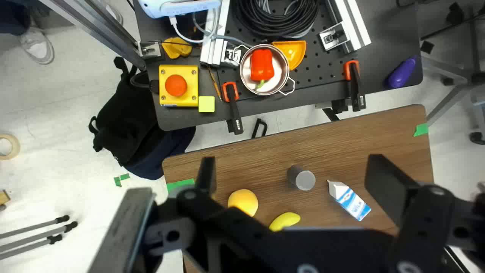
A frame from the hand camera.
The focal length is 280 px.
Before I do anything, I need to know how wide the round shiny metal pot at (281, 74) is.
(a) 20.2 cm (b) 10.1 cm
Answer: b
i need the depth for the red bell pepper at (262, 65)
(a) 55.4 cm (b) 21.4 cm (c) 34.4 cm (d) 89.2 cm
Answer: a
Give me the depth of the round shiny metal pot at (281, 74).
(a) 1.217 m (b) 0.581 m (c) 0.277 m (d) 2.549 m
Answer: b
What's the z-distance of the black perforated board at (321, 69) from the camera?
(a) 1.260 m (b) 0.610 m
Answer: b
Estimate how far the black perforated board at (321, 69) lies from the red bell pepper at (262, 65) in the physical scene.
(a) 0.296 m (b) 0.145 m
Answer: b
